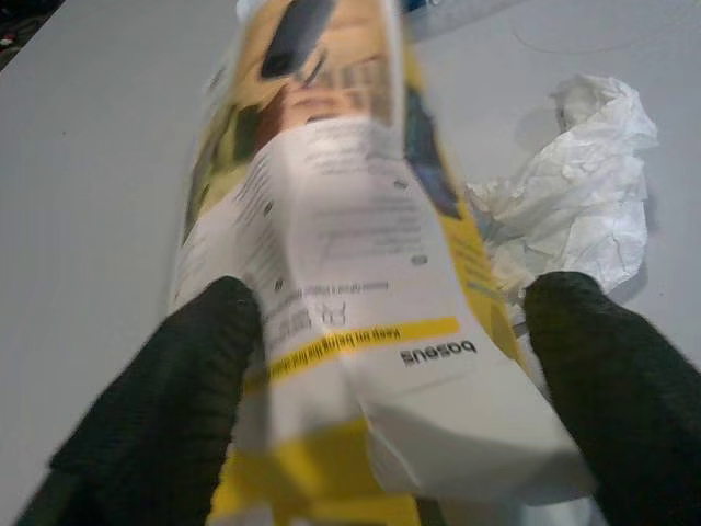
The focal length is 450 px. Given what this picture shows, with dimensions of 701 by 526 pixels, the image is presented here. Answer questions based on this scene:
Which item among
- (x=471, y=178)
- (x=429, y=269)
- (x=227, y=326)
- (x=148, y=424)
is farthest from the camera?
(x=471, y=178)

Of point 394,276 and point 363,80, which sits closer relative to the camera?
point 394,276

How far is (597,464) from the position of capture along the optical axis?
0.232ft

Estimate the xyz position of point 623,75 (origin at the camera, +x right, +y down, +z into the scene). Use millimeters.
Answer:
(102, -70, 169)

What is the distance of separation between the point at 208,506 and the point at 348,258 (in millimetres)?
55

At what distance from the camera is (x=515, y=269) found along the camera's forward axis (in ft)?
0.456

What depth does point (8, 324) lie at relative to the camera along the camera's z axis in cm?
25.5

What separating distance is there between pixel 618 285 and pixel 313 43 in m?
0.120

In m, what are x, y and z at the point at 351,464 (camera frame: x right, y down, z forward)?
(-0.001, 0.037, 0.082)

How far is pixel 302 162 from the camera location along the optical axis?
0.117m

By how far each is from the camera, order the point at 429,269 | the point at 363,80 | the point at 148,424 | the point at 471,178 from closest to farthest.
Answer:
the point at 148,424 < the point at 429,269 < the point at 363,80 < the point at 471,178

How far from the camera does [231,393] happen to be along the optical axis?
7.7cm

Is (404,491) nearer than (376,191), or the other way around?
(404,491)

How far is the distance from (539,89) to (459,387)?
0.148m

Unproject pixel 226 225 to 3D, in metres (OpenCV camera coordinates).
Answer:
(-0.038, -0.011, 0.132)

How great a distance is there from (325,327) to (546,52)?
16.6 cm

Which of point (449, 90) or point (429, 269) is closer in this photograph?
point (429, 269)

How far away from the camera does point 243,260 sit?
11.7 centimetres

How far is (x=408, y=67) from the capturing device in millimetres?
142

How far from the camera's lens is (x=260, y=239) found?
0.373 ft

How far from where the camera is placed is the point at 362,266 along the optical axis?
0.101 metres

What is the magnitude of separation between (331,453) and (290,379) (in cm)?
1.6

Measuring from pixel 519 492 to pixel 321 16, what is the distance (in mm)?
144
